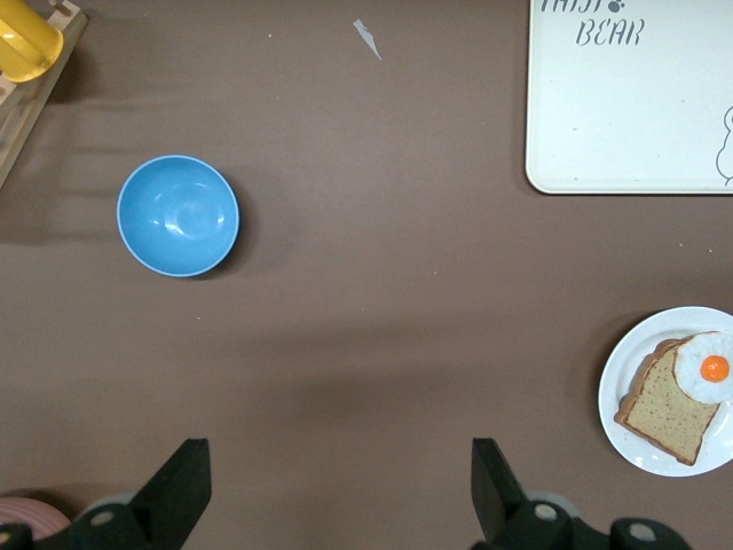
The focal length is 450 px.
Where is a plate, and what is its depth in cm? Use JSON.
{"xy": [680, 321], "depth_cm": 55.1}
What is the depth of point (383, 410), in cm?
57.2
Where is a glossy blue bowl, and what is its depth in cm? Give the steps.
Pixel: (176, 205)
Edges: (117, 215), (238, 215)
Span in pixels = 238 − 117 = 121 px
True span ≈ 13.0 cm
Depth = focal length × true span / span in pixels = 450 × 13.0 / 121 = 48.3 cm
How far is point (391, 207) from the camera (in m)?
0.547
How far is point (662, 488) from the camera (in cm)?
59.3
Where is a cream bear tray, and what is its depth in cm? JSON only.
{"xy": [630, 97], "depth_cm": 54.2}
